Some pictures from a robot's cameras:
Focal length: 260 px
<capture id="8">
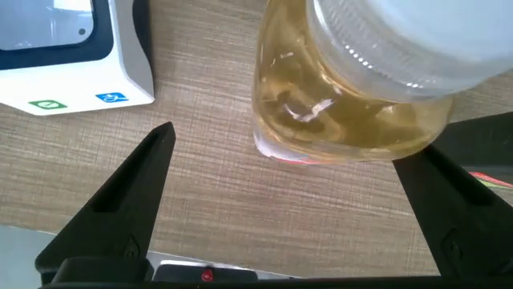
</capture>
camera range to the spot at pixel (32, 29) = 16 cm
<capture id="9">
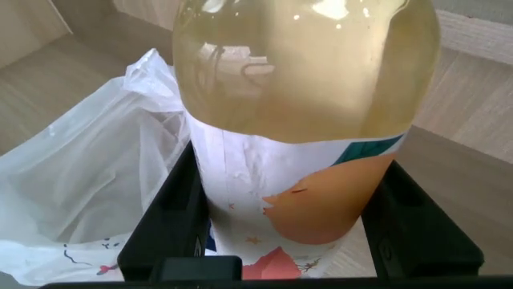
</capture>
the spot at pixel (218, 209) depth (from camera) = 8 cm
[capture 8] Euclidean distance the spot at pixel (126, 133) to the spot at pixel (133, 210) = 15 cm
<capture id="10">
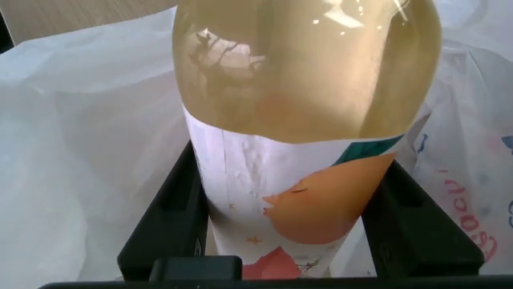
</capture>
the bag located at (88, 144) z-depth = 13 cm
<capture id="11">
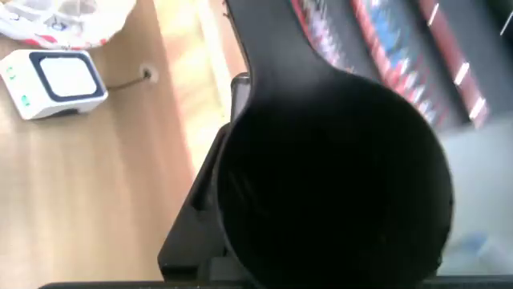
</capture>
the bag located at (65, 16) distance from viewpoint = 52 cm
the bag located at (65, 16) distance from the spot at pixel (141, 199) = 40 cm
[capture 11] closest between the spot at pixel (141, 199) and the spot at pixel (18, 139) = the spot at pixel (18, 139)
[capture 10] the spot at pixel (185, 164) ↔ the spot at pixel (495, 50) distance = 21 cm
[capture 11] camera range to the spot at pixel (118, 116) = 56 cm
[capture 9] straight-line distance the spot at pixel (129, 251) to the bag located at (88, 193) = 41 cm
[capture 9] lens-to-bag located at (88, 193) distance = 40 cm
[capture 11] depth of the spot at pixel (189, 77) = 73 cm
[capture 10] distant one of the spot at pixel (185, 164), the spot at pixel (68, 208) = the spot at pixel (68, 208)
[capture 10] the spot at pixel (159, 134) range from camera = 16 cm
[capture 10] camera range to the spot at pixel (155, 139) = 16 cm
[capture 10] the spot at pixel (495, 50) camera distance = 17 cm
